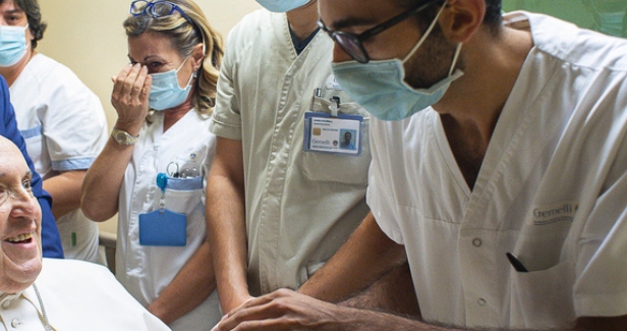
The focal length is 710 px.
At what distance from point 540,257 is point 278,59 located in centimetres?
90

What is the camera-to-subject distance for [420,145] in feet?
4.75

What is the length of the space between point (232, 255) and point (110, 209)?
2.28 feet

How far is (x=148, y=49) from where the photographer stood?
237 centimetres

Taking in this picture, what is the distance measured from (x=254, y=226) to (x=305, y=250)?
179mm

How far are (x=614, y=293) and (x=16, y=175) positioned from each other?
1211 mm

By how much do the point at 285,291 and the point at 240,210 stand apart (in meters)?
0.71

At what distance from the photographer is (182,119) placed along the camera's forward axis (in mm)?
2387

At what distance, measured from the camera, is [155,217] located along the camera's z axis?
2.20 metres

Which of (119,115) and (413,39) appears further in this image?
(119,115)

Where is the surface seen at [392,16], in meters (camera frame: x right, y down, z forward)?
(0.13, -0.25, 1.19)

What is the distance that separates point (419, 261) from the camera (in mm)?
1467

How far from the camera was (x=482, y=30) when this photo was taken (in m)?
1.24

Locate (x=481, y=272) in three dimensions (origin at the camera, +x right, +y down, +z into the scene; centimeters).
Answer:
(30, 19, 132)

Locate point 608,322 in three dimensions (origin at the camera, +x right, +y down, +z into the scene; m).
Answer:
(0.43, 0.23, 1.09)

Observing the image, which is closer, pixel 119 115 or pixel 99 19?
pixel 119 115

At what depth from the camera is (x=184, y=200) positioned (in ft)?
7.22

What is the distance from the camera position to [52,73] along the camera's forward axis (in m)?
2.84

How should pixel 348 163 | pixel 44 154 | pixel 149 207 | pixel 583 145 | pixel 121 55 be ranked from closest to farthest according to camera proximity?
pixel 583 145, pixel 348 163, pixel 149 207, pixel 44 154, pixel 121 55

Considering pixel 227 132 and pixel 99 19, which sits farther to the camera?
pixel 99 19

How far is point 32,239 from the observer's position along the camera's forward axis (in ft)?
5.13

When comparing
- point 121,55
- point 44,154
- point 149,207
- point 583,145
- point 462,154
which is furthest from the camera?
point 121,55

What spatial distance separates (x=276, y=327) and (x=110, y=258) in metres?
2.33
